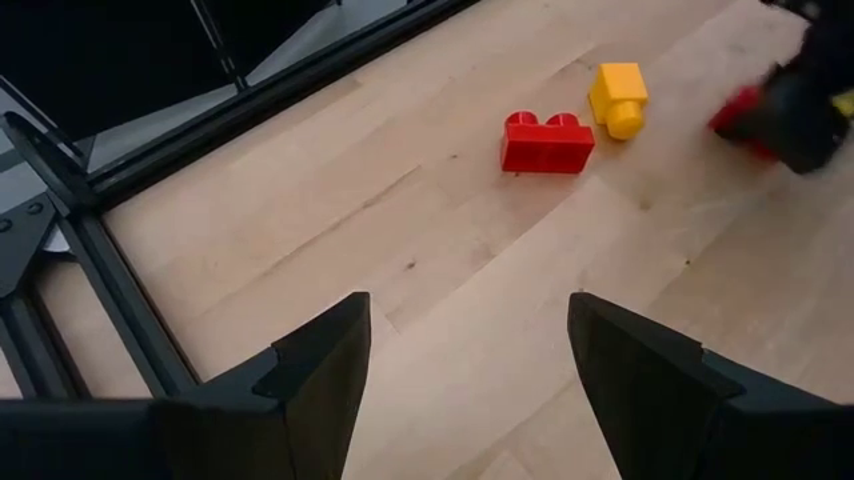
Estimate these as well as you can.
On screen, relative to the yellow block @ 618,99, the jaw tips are lower.
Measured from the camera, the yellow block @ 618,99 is 34 centimetres away.
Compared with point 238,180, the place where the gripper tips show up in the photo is lower.
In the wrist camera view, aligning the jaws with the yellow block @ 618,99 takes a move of 14 centimetres right and 5 centimetres up.
